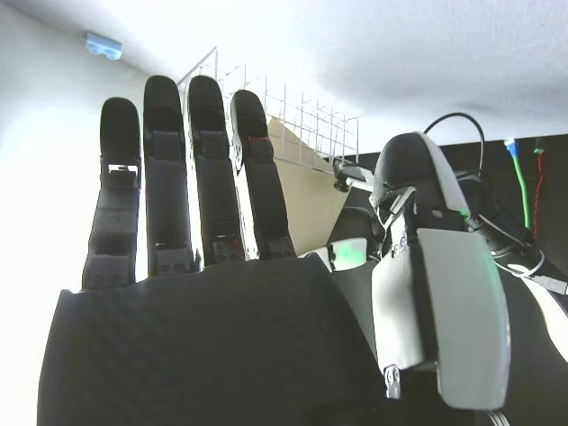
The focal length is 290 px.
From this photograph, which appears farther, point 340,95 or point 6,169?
point 340,95

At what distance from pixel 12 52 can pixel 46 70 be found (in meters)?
0.027

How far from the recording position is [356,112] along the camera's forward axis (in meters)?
0.421

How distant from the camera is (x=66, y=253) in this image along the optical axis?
10.95 inches

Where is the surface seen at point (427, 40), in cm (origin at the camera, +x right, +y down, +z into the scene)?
(13.5, -16.4, 27.0)

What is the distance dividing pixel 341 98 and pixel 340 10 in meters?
0.148

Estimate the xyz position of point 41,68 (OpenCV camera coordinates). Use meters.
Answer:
(-0.226, -0.135, 0.260)

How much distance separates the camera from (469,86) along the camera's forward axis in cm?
33.6

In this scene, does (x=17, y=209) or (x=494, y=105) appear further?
(x=494, y=105)

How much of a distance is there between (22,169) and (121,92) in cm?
13.3

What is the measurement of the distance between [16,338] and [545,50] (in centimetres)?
56.5

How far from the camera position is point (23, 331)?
0.248 meters

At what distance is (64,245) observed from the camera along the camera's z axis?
10.93 inches

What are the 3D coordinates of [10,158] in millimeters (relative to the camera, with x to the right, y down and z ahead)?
(-242, -48, 243)

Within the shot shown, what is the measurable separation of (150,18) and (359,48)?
0.659ft

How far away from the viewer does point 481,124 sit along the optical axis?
0.426 m

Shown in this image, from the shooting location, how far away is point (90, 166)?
298 millimetres

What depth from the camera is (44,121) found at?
26.3cm

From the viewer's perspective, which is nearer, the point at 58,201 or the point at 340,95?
the point at 58,201

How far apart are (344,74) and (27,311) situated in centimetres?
40.9

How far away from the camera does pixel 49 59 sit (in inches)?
10.44
